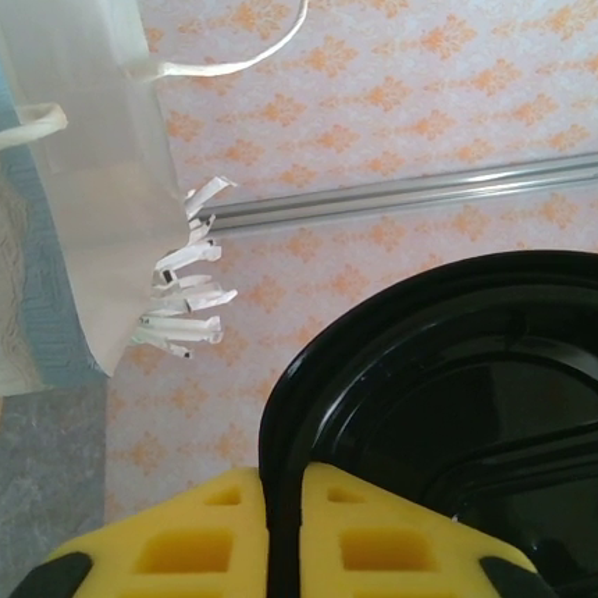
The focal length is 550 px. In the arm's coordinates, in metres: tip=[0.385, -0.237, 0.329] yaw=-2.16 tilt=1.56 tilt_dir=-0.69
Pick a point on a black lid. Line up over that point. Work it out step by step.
Black lid: pixel (494, 388)
Spot straight below the gripper: (282, 495)
Gap right in the picture ~ -0.006 m (measured in the arm's xy plane; from this camera angle, the point appears right of the landing spot)
Gap up in the picture ~ 0.014 m
Picture right, in the arm's axes = (cos(yaw), sin(yaw)) = (cos(-2.16), sin(-2.16)) = (-0.556, -0.831)
Picture up, in the arm's axes = (-sin(yaw), cos(yaw)) = (0.831, -0.556)
Move = gap right * picture right + gap up * picture up = -0.006 * (-0.556, -0.831) + 0.014 * (0.831, -0.556) = (0.015, -0.003) m
Target = tip + move = (0.385, -0.237) + (0.015, -0.003) = (0.400, -0.240) m
Length of the move = sqrt(0.015**2 + (-0.003)**2) = 0.015 m
Lined up before the move (within 0.02 m)? 0.015 < 0.02, so yes
